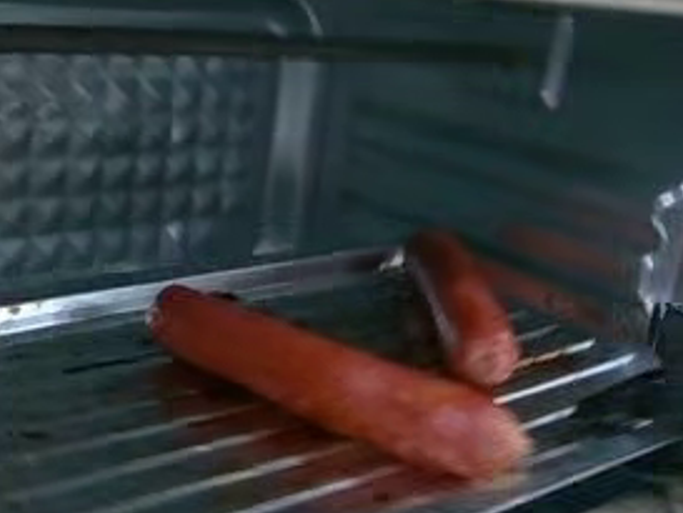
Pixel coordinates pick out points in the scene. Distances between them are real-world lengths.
Q: How long would a straight line from the spot at pixel <216, 344> to the spot at pixel <231, 223> be?
A: 14.7 cm
Q: Could you estimate how far the spot at pixel <231, 223> is from the camera?
A: 46.7 cm
Q: Please tell me the depth of the spot at pixel <146, 436> as seen from the camera.
A: 29.8 cm
Q: The spot at pixel <81, 111> and the spot at pixel <8, 71>: distance?
A: 3.6 cm
